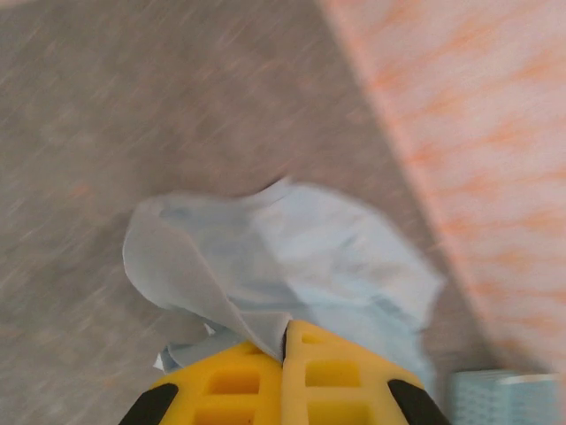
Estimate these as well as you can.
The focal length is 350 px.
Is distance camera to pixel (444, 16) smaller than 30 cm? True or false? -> False.
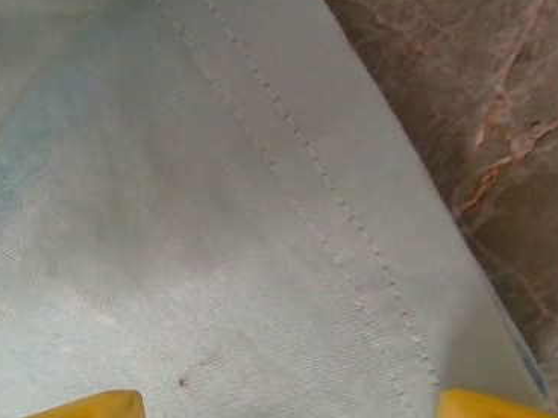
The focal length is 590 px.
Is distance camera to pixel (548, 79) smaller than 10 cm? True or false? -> True.
